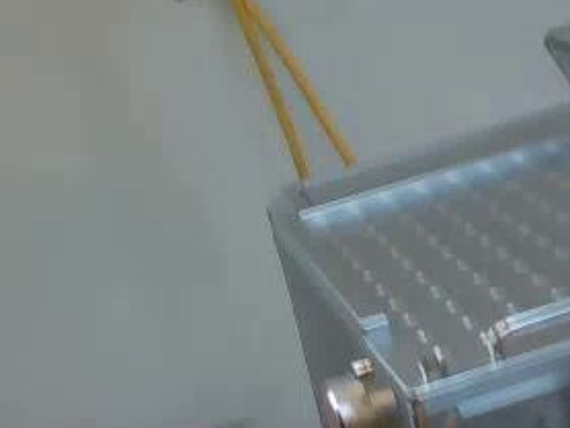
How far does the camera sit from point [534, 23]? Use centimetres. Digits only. 97.6
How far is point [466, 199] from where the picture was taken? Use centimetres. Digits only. 57.1
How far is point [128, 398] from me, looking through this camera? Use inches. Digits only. 38.2
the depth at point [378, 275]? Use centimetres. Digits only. 51.2
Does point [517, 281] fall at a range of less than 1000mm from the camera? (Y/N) Y
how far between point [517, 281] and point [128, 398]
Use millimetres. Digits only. 551
